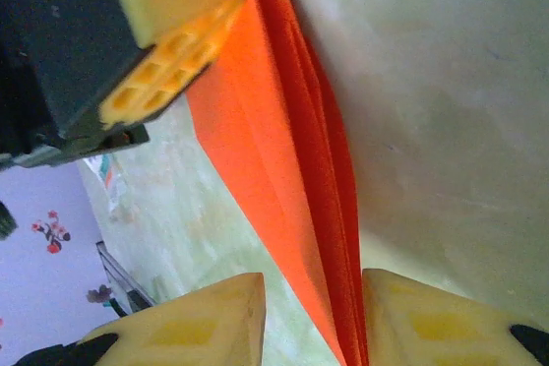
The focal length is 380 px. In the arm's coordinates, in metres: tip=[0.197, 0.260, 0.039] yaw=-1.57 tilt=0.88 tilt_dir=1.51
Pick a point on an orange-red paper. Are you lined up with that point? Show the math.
Orange-red paper: at (265, 109)
Spot straight below the gripper: (355, 262)
Error right in the picture ≈ -0.041 m
Error up in the picture ≈ 0.033 m
Picture right, in the arm's axes = (cos(yaw), sin(yaw)) = (cos(-1.57), sin(-1.57)) = (0.001, -1.000)
Picture up, in the arm's axes = (-sin(yaw), cos(yaw)) = (1.000, 0.001)
Move = error right · picture right + error up · picture up = -0.041 · (0.001, -1.000) + 0.033 · (1.000, 0.001) = (0.033, 0.041) m
Goal = tip + move = (0.197, 0.260) + (0.033, 0.041) = (0.230, 0.301) m
Length of the move = √(0.033² + 0.041²) = 0.053 m
Lined up (within 0.02 m)? 0.053 ≥ 0.02, so no
